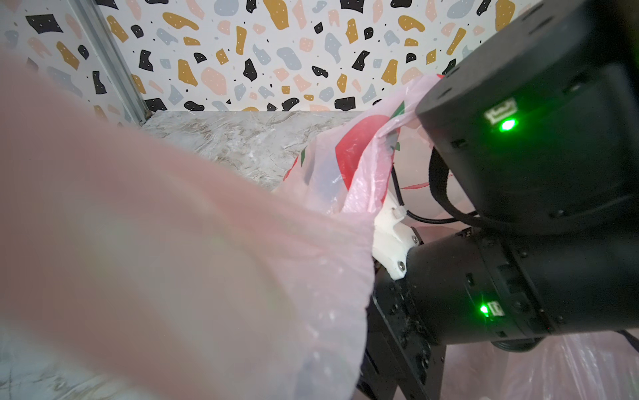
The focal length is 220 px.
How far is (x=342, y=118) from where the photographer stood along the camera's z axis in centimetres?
55.1

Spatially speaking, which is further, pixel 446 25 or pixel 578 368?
pixel 446 25

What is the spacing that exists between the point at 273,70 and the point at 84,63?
1.218 feet

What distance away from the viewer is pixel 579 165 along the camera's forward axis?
0.063 metres

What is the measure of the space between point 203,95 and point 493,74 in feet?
2.135

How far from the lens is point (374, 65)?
1.803ft

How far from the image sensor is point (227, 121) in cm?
52.9

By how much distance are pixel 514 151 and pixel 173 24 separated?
643 millimetres

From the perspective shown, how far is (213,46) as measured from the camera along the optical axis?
502 millimetres

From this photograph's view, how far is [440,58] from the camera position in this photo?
1.795ft

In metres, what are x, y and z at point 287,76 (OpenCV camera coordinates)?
(-0.071, -0.311, 0.552)

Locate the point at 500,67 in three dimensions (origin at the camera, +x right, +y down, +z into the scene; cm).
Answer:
(5.0, -3.6, 6.0)

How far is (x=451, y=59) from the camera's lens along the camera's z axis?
55.0 centimetres

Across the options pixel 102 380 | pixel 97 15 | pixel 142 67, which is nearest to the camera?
pixel 102 380

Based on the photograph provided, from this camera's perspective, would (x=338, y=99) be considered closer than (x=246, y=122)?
No

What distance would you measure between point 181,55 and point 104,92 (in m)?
0.181

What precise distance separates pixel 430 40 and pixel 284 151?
427 millimetres

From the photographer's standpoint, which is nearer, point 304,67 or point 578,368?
point 578,368

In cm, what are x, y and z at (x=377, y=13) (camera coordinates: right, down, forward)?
(13.4, -40.0, 48.2)

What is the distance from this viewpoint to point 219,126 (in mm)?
512

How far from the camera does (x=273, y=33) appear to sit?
0.494m

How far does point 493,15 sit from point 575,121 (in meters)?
0.667

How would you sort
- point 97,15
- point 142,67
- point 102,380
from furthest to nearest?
point 142,67 → point 97,15 → point 102,380
